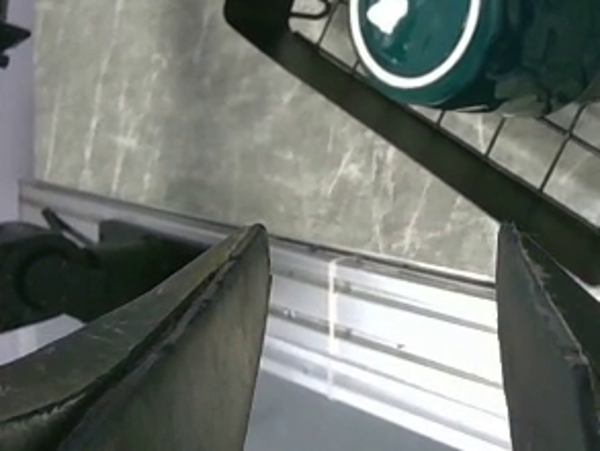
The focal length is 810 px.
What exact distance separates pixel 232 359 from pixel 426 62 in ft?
0.684

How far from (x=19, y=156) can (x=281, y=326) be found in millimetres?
450

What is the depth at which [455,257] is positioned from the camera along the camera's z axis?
17.69 inches

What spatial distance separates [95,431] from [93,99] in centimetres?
73.1

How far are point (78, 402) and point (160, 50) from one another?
0.625 meters

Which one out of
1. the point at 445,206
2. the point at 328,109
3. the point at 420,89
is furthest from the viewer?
the point at 328,109

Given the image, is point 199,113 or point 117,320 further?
point 199,113

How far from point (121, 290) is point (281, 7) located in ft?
0.838

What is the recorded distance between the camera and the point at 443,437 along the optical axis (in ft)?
1.528

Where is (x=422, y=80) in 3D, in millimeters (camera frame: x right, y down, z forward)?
(48, -56, 306)

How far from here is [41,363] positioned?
0.090 m

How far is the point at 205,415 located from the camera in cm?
10.9

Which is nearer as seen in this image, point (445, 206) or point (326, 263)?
point (445, 206)

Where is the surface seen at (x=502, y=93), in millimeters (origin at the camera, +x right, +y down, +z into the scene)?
(82, -53, 314)

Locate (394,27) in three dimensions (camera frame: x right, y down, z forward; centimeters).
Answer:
(3.8, -8.0, 31.7)

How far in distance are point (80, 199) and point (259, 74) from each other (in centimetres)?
29.8

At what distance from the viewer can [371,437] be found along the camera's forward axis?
0.510 metres

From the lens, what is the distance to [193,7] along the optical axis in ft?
2.064

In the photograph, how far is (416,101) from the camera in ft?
1.032

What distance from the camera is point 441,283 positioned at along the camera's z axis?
1.503 feet

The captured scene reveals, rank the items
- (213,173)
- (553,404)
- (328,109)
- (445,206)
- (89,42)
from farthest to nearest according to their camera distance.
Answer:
(89,42) > (213,173) > (328,109) > (445,206) > (553,404)

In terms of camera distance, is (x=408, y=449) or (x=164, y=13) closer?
(x=408, y=449)

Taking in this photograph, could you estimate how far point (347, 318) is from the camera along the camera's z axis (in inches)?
20.48
